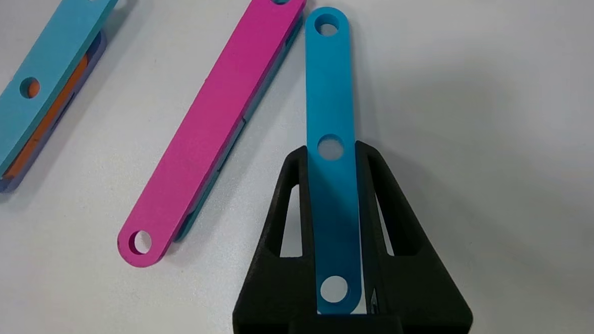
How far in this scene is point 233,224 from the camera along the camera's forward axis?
0.137 m

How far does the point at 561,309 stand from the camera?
118mm

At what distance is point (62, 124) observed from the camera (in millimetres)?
153

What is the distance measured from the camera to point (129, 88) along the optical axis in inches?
5.91

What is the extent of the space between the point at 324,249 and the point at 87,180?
0.360 ft

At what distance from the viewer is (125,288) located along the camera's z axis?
14.0cm

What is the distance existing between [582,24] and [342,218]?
0.124m

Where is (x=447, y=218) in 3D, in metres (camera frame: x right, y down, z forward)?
(0.059, 0.020, 0.126)

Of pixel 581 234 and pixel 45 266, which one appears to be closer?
pixel 581 234

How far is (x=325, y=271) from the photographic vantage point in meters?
0.118

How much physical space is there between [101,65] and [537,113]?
190 mm

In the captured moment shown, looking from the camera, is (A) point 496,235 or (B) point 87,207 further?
(B) point 87,207

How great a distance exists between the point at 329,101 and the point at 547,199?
9.2 centimetres

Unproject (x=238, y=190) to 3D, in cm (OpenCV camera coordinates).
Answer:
(-2.4, 1.0, 13.8)

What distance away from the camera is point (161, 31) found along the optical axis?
0.151 m

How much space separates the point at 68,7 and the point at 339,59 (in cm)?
12.0

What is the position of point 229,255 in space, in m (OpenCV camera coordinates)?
(-0.027, 0.037, 0.136)

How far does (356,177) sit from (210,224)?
64mm

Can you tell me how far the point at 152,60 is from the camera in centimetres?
15.0

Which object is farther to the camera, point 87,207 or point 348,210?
point 87,207

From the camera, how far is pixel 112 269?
14.1cm
